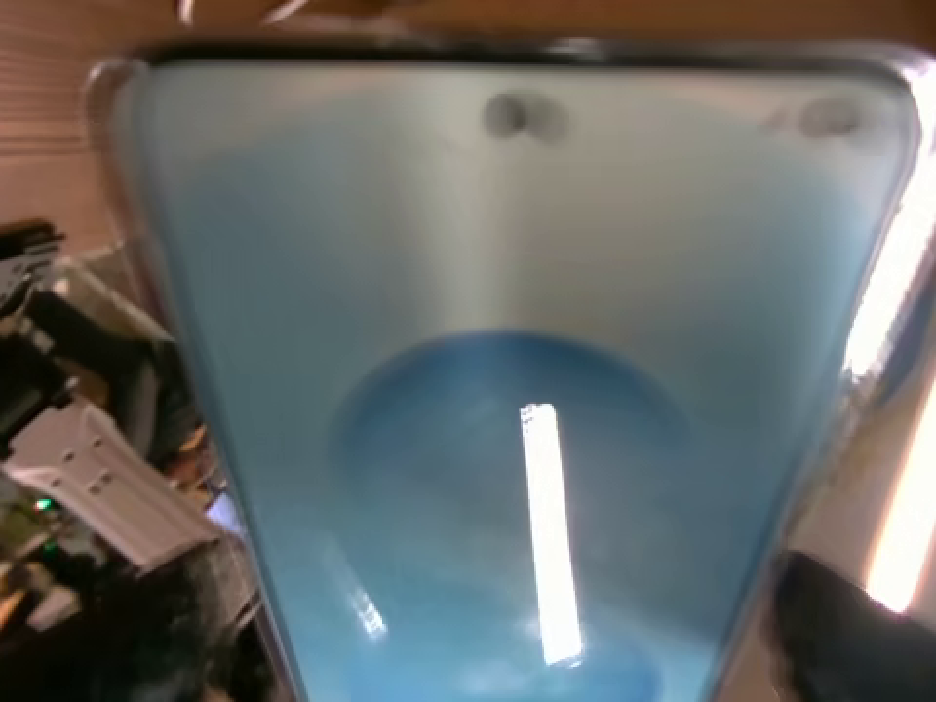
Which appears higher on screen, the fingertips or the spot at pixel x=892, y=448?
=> The spot at pixel x=892, y=448.
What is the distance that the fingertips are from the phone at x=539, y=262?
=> 5.1 cm.
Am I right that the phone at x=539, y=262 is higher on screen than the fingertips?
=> Yes.
